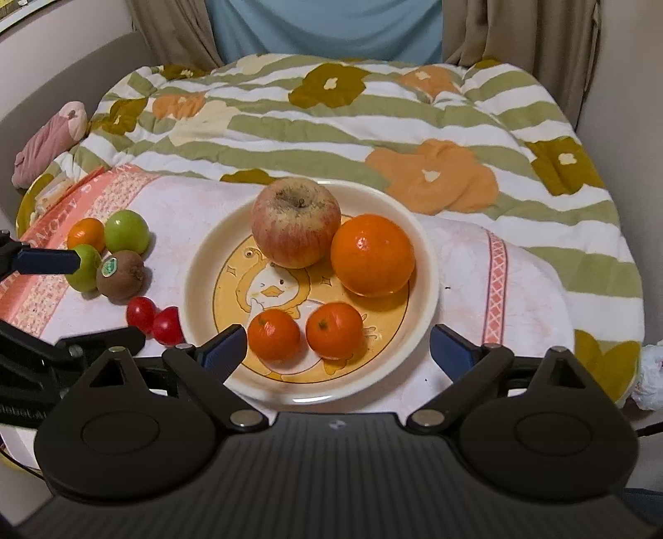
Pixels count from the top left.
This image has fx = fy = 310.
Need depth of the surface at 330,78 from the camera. 82.5 cm
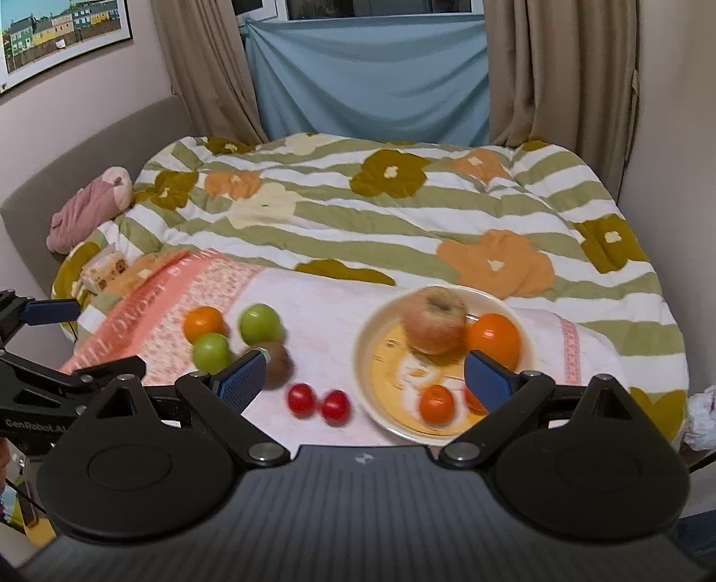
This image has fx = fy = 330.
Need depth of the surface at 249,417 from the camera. 32.3 cm
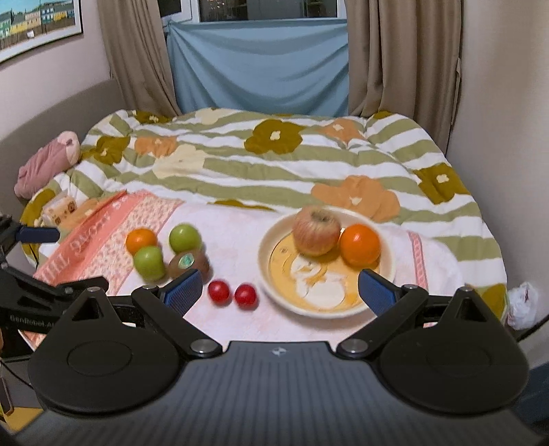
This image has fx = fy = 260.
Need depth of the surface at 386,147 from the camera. 102.3 cm
